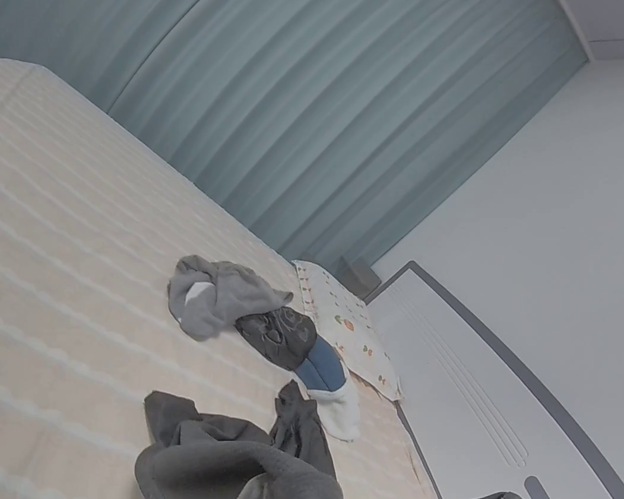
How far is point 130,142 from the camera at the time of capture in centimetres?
109.8

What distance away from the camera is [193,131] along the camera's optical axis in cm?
151.6

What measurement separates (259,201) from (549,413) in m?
1.566

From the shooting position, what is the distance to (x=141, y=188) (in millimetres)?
816

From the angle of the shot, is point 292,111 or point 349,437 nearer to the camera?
point 349,437

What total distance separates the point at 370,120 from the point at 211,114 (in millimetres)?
817

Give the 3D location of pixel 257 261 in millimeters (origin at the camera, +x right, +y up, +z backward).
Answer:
(-200, -41, -1138)

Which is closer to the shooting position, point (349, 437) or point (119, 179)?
point (349, 437)

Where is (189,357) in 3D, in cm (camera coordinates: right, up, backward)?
(-19.6, -16.6, -44.2)

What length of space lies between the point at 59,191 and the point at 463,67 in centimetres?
198.5

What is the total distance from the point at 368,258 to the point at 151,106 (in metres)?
1.490

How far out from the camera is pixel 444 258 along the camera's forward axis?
4.902 feet

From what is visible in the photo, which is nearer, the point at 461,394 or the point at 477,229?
the point at 461,394

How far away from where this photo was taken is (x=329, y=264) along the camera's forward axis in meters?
1.912

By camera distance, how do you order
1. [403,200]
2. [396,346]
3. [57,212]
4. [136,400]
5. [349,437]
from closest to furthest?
[136,400] → [57,212] → [349,437] → [396,346] → [403,200]

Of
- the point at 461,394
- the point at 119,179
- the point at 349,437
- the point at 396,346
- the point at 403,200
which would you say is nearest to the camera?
the point at 349,437

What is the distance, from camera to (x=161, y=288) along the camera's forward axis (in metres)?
0.527

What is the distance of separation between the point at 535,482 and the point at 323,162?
1.618 metres

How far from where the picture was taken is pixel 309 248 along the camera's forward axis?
1844 mm

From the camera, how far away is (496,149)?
180.1 centimetres

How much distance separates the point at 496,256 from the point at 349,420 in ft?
3.403

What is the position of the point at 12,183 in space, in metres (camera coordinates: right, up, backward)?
(-0.506, 0.146, -0.396)

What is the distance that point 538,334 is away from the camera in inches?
33.74
